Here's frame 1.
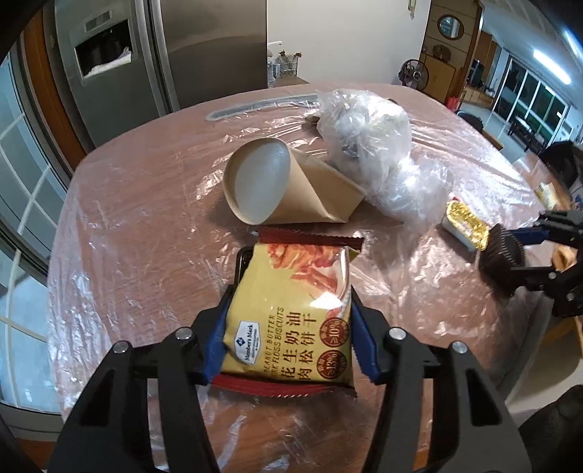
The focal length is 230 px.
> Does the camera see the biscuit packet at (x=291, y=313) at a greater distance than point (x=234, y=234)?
no
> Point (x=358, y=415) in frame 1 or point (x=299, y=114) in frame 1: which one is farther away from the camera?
point (x=299, y=114) in frame 1
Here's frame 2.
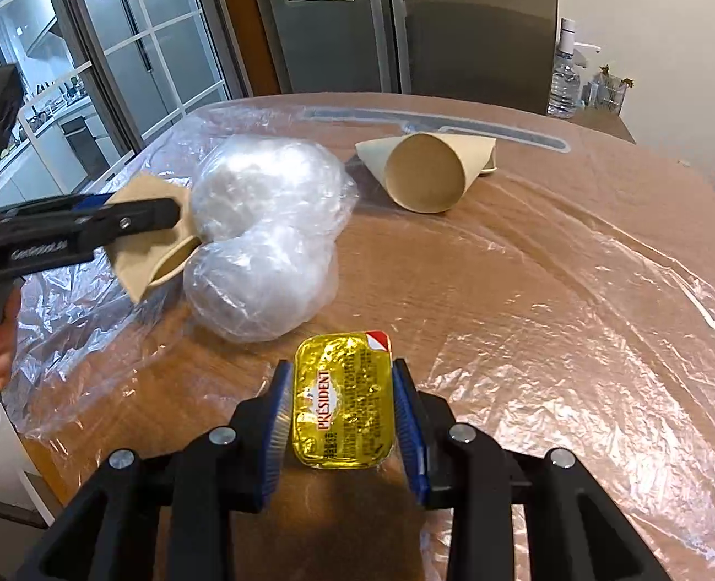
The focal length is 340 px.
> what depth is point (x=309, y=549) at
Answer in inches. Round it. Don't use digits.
four inches
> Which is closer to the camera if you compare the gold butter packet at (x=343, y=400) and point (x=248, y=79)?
the gold butter packet at (x=343, y=400)
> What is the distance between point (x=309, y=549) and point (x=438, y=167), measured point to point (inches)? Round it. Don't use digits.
eight inches
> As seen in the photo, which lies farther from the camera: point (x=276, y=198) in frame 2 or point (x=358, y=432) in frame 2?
point (x=276, y=198) in frame 2
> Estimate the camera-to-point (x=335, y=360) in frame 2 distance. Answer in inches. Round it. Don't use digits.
five inches
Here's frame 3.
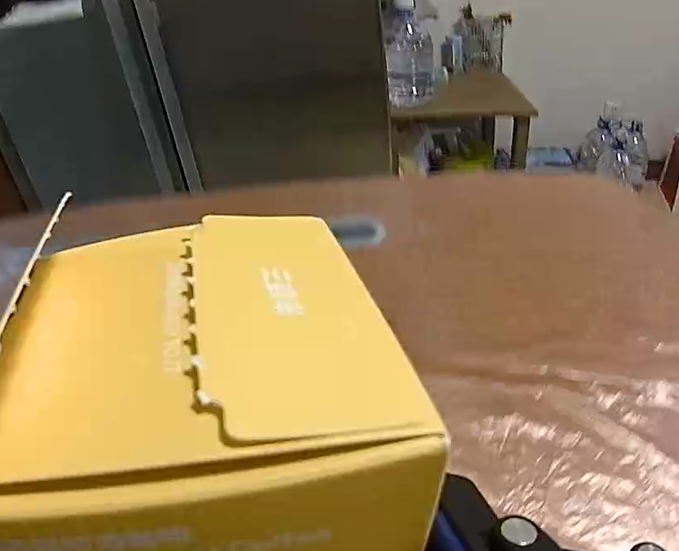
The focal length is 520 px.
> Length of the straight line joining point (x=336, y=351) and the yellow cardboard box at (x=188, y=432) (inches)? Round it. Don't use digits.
one inch
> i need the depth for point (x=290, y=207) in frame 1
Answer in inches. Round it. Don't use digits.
five inches
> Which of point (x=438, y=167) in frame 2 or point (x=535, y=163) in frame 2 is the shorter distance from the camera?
point (x=438, y=167) in frame 2
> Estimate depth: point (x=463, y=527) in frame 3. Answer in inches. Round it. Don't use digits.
three inches
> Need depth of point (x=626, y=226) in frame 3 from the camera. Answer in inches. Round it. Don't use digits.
thirteen inches
